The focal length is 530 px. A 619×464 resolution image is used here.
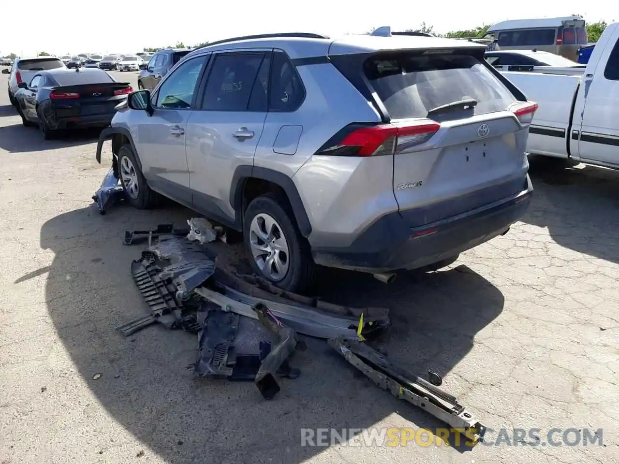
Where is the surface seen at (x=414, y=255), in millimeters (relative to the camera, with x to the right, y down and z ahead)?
(661, 147, 3326)

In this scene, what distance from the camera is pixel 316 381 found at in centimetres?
318

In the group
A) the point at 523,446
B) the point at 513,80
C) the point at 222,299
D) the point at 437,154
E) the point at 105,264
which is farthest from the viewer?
the point at 513,80

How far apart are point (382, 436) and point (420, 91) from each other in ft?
6.80

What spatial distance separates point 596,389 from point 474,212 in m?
1.27

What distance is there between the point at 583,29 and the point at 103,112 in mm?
16167

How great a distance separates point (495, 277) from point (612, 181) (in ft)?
12.6

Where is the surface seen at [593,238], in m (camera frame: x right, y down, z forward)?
(2.80, 0.06, 5.21)

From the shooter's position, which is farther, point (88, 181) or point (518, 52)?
point (518, 52)

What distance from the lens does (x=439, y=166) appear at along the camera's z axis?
10.9 feet

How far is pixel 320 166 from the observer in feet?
11.0

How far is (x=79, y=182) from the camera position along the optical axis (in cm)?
790

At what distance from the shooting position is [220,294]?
12.9 ft

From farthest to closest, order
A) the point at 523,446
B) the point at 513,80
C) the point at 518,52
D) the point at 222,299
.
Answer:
1. the point at 518,52
2. the point at 513,80
3. the point at 222,299
4. the point at 523,446

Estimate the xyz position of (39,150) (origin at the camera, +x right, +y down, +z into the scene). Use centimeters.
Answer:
(-539, -163, 1059)

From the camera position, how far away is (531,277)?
444 centimetres

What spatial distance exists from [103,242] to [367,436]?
3729mm

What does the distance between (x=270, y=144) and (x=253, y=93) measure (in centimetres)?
58

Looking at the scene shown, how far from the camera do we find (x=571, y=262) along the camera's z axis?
4.70m

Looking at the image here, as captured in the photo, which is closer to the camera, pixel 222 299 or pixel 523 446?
pixel 523 446

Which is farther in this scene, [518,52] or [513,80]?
[518,52]

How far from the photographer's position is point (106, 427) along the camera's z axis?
284 cm

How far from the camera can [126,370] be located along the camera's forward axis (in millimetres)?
3324
